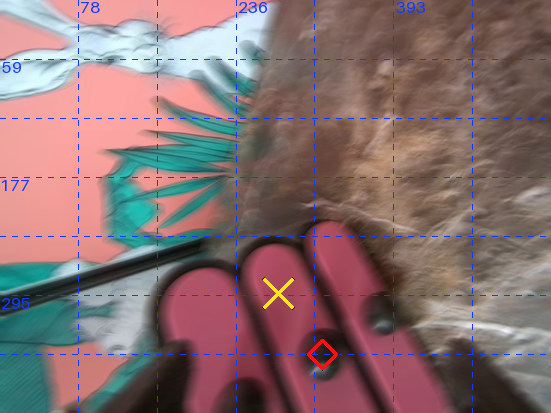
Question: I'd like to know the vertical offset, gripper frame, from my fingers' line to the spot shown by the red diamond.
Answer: The end-effector-frame vertical offset from the gripper line to the spot shown by the red diamond comes out to 8.8 cm down.

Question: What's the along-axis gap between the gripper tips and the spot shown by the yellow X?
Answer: The spot shown by the yellow X lies ahead of the gripper tips, along the gripper axis, by 10.3 cm.

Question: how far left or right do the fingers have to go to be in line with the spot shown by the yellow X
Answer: Laterally, the spot shown by the yellow X lies away from the gripper tips by 3.0 cm left.

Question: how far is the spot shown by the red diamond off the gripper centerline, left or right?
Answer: I need to move sideways to line up with the spot shown by the red diamond, and the move is 0.4 cm right.

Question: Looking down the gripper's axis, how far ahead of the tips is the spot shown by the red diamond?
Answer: The along-axis distance from the fingertips to the spot shown by the red diamond works out to 6.1 cm.

